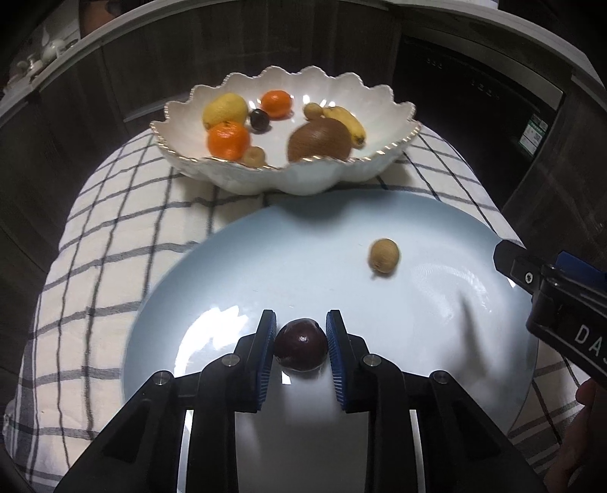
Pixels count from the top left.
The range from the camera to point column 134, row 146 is 282 mm.
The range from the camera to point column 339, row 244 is 172 mm.
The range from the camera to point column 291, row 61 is 565 mm.
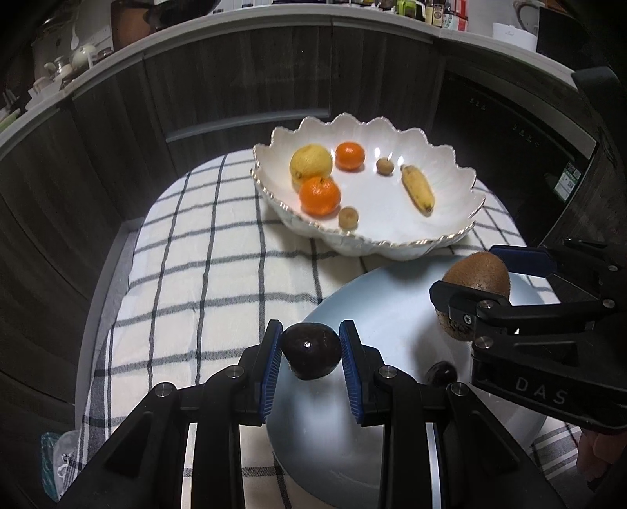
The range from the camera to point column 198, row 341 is 195 mm.
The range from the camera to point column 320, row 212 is 267 mm.
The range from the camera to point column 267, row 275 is 241 mm.
